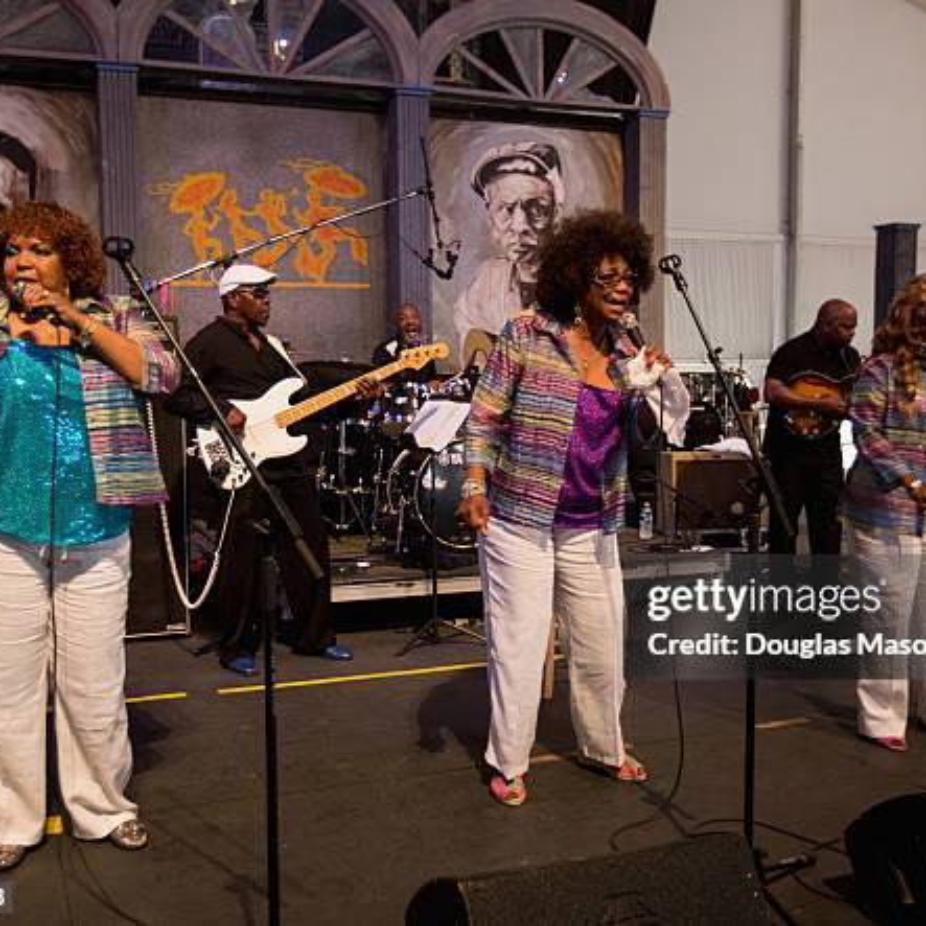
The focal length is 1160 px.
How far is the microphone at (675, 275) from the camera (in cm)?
375.0
